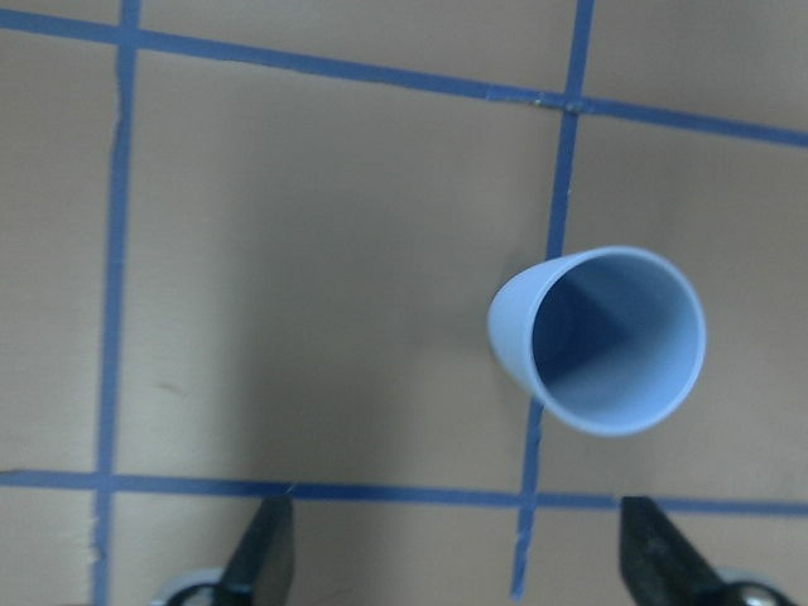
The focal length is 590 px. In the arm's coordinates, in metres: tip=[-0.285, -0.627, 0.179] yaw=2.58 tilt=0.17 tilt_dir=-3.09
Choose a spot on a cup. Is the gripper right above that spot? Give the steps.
Cup: at (599, 331)
Where the gripper would land: (388, 400)
Error right in the picture ≈ 0.117 m
Error up in the picture ≈ 0.038 m
Picture right, in the arm's axes = (cos(yaw), sin(yaw)) = (cos(2.58), sin(2.58)) = (-0.846, 0.533)
Picture up, in the arm's axes = (-sin(yaw), cos(yaw)) = (-0.533, -0.846)
Move = error right * picture right + error up * picture up = 0.117 * (-0.846, 0.533) + 0.038 * (-0.533, -0.846) = (-0.119, 0.030) m
New position = tip + move = (-0.285, -0.627) + (-0.119, 0.030) = (-0.404, -0.597) m
Length of the move = sqrt((-0.119)^2 + 0.030^2) = 0.123 m
Lined up (within 0.02 m)? 0.123 >= 0.02, so no
